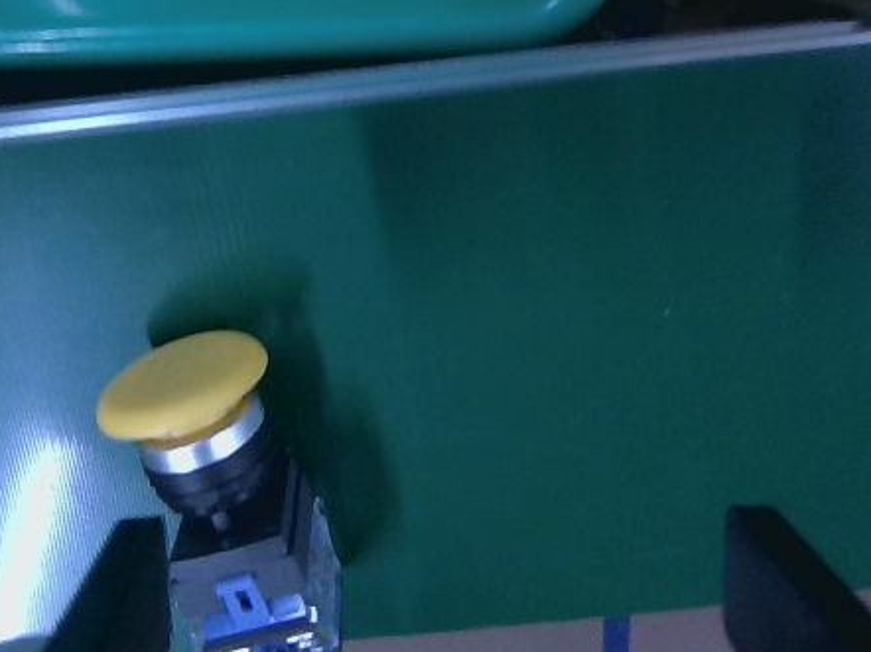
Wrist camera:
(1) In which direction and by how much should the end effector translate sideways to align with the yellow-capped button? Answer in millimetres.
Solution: left 51 millimeters
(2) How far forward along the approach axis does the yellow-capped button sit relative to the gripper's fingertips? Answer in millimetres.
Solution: 33 millimeters
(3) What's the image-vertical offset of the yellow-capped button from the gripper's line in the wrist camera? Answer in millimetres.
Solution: up 16 millimeters
